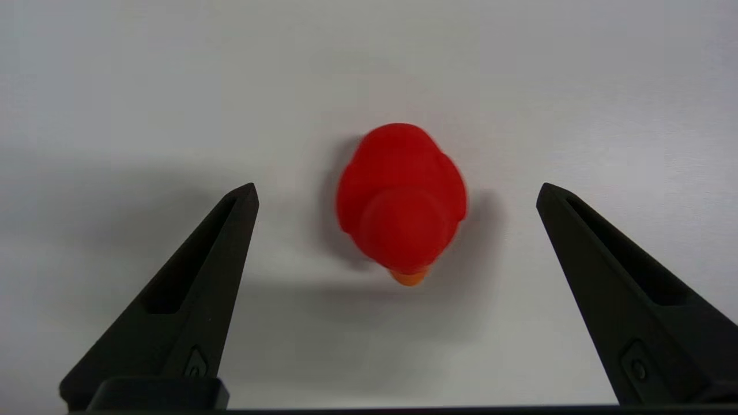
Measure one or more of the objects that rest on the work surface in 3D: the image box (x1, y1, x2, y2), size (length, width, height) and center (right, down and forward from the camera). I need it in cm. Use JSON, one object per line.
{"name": "red rubber duck", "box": [336, 123, 467, 286], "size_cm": [4.3, 4.2, 4.0], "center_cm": [1.1, -0.4, 13.0]}

